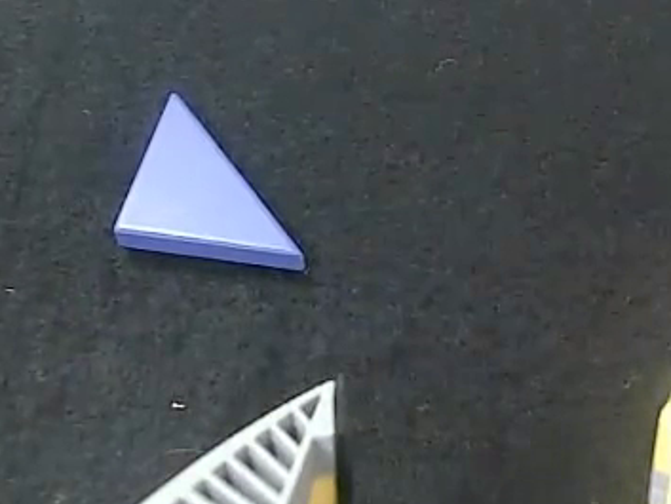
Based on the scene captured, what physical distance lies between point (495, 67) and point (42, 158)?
124 mm

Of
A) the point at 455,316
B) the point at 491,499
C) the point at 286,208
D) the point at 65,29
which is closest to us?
the point at 491,499

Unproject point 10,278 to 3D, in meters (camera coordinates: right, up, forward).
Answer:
(-0.078, -0.007, 0.215)

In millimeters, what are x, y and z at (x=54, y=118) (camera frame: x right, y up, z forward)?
(-76, 36, 243)

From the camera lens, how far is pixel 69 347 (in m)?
0.20

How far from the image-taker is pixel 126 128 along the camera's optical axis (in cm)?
23.8

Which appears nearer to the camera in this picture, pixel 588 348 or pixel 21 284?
pixel 588 348

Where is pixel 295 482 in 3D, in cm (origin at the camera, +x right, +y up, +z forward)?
(-0.5, -2.8, 10.5)

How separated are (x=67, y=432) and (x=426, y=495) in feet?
0.26

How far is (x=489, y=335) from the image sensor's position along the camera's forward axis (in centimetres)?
19.2

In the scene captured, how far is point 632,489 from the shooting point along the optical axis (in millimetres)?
169

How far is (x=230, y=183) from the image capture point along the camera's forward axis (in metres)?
0.21

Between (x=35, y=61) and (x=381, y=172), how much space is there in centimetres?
10.9

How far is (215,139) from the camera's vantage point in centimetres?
23.3

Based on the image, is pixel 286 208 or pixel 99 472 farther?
pixel 286 208

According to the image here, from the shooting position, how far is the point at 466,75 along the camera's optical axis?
0.776ft

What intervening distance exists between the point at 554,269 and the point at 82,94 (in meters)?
0.14

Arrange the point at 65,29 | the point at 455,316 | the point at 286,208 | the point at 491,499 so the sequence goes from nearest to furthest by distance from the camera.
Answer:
the point at 491,499, the point at 455,316, the point at 286,208, the point at 65,29

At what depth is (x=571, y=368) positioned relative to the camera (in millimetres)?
185

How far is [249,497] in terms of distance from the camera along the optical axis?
0.343ft

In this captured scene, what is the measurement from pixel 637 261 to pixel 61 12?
0.600 feet

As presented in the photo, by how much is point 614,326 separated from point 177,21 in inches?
6.11
